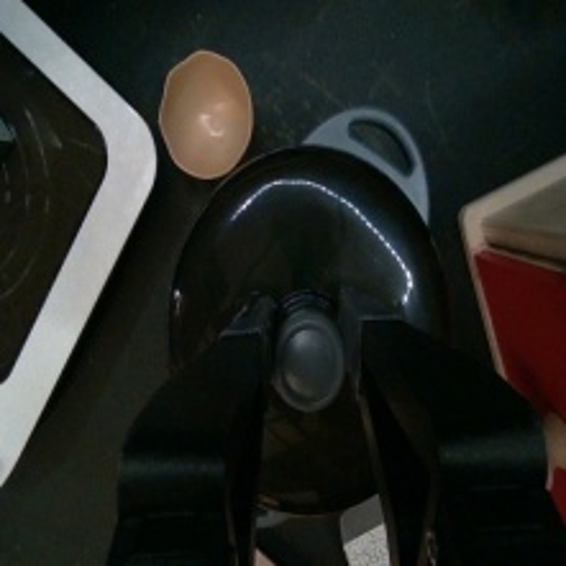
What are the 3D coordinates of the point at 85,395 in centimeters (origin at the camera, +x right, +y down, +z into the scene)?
(-11.6, 5.0, 23.9)

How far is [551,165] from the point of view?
8.19 inches

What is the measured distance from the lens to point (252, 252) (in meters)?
0.149

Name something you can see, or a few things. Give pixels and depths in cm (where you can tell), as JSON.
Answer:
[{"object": "small brown bowl", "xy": [208, 108], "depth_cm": 19.7}, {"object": "black glass pot lid", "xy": [306, 247]}]

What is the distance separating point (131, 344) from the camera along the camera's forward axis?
0.234m

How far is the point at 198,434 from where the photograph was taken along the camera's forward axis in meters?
0.075

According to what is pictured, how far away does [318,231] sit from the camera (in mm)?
146

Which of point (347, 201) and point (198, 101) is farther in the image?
point (198, 101)

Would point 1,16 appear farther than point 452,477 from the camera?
Yes

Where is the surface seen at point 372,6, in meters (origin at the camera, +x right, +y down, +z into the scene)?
(0.047, -0.109, 0.205)

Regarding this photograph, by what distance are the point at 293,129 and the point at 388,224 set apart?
8.7cm

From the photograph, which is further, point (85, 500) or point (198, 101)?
point (85, 500)

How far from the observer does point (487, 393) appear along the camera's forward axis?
0.079m

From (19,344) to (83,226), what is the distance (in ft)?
0.197

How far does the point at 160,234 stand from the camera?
0.737ft

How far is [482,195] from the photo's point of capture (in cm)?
21.4

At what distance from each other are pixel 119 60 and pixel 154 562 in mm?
200

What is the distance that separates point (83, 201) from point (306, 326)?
5.19 inches
